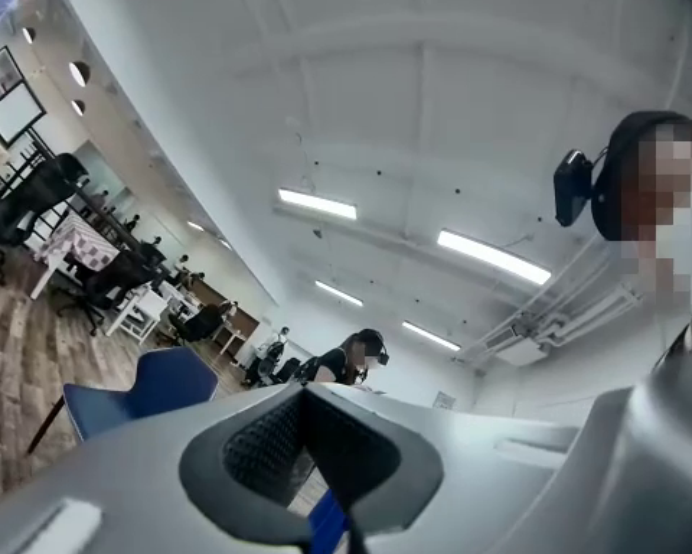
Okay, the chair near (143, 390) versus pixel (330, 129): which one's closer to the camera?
chair near (143, 390)
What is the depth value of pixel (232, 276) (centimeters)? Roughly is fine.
662
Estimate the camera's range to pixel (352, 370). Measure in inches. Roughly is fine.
54
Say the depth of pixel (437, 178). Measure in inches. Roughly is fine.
105
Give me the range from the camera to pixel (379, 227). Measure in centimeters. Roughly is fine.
378
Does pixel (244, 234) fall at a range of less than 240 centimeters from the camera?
No
